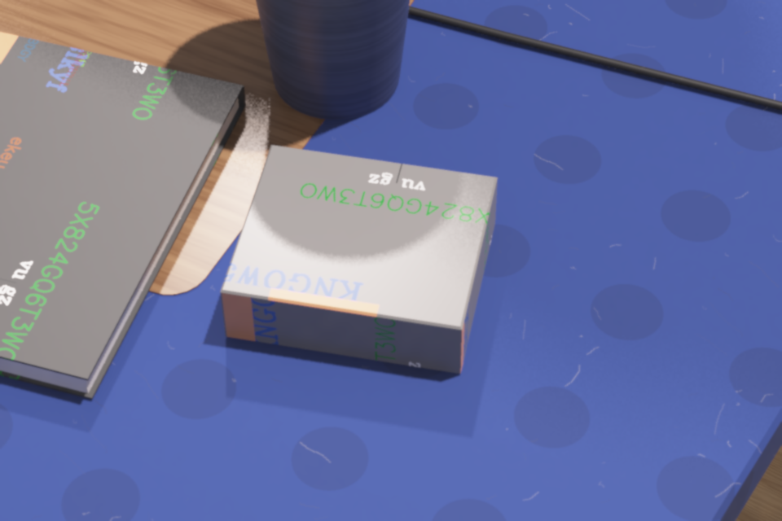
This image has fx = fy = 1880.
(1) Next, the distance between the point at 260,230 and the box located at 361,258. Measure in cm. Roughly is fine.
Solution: 4
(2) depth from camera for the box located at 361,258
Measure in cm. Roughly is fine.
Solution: 65
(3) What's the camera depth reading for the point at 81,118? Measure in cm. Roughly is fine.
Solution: 72
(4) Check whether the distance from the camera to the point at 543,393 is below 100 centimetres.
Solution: yes
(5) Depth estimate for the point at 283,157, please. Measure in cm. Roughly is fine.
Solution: 69
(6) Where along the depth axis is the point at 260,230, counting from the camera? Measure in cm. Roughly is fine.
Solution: 66
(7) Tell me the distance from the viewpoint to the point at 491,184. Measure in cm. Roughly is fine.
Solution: 68
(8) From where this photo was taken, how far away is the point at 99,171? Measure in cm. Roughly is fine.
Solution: 70
